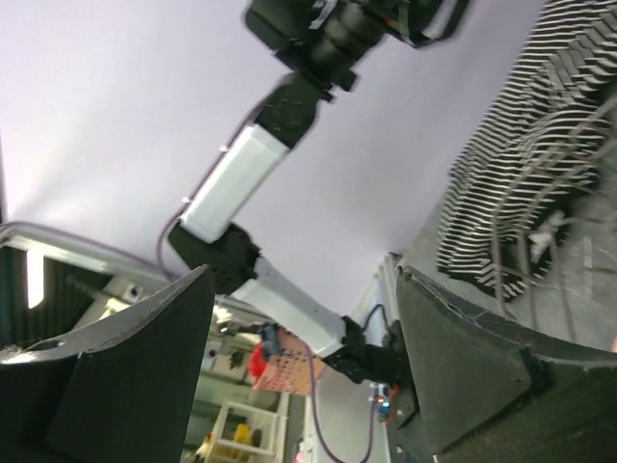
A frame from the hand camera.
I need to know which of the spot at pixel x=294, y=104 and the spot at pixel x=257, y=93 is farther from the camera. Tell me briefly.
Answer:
The spot at pixel x=257, y=93 is the farther one.
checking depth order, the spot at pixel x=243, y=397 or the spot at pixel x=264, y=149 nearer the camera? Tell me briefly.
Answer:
The spot at pixel x=264, y=149, I think.
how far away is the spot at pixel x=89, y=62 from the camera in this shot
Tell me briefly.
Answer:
The depth is 708 mm.
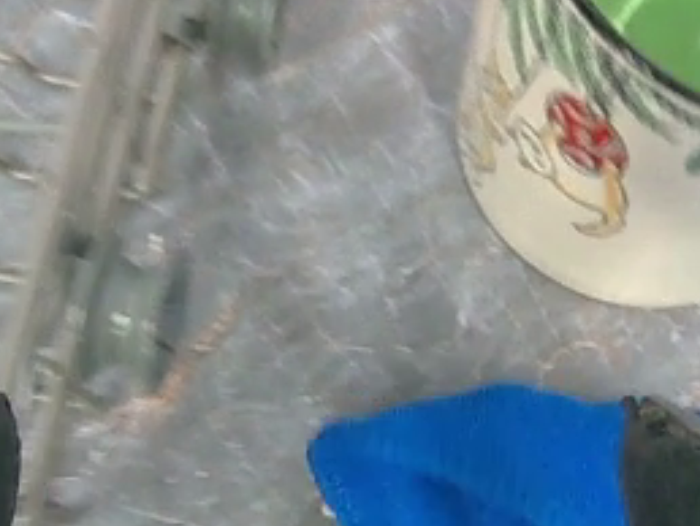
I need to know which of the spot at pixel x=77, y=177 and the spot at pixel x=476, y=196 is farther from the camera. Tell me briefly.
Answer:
The spot at pixel x=476, y=196 is the farther one.
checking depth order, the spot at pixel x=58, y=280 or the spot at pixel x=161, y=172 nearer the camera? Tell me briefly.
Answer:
The spot at pixel x=58, y=280, I think.
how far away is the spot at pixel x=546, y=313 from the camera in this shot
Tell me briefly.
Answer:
The depth is 280 mm.
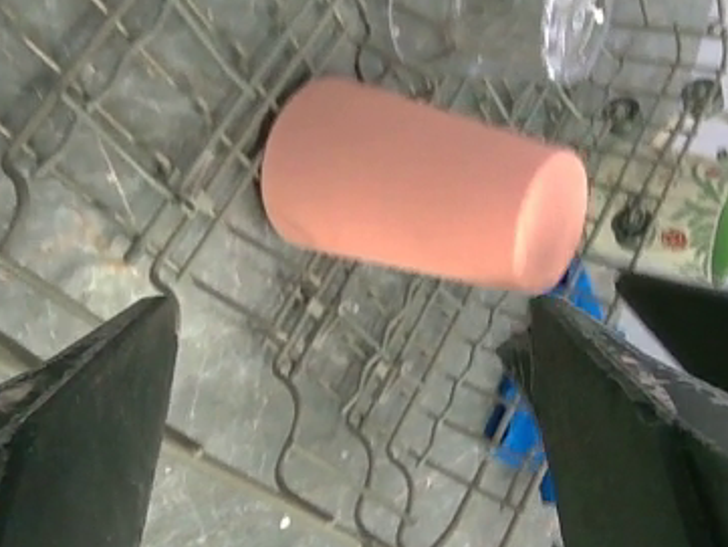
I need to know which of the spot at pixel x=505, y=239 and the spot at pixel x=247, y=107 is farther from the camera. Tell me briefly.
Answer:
The spot at pixel x=247, y=107 is the farther one.
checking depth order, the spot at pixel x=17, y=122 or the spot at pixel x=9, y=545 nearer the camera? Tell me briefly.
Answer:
The spot at pixel x=9, y=545, I think.
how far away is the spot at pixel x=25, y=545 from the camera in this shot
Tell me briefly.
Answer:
The depth is 85 mm.
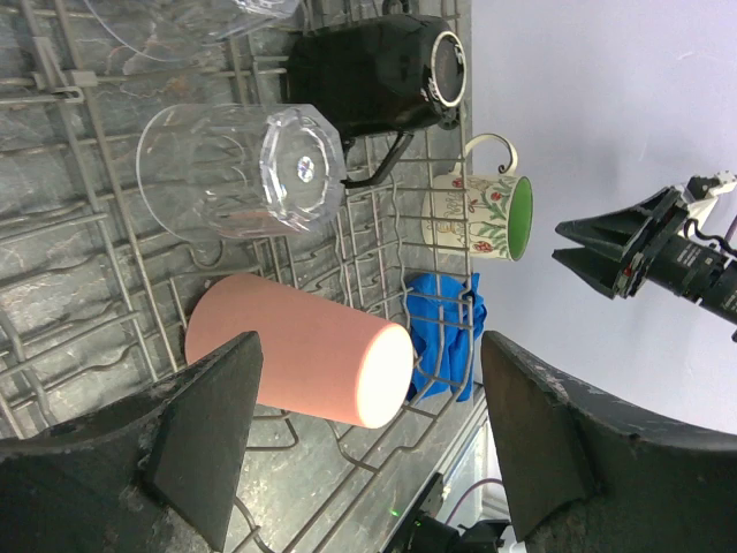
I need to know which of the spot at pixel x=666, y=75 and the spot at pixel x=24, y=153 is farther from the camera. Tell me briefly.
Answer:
The spot at pixel x=666, y=75 is the farther one.
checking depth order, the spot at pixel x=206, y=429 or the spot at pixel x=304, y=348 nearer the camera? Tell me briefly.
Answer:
The spot at pixel x=206, y=429, I think.
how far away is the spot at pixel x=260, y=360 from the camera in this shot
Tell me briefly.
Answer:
The depth is 147 mm.
